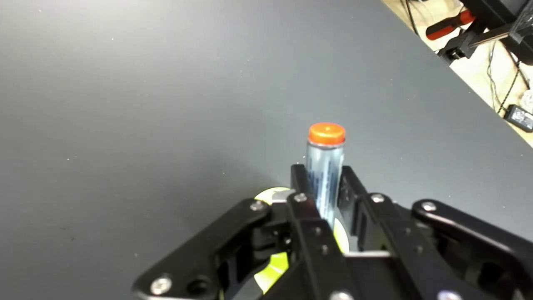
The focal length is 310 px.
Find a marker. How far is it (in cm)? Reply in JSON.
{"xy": [325, 156], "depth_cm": 15.3}
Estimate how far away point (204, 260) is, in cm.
9.0
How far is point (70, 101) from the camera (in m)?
0.312
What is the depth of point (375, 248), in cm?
11.5
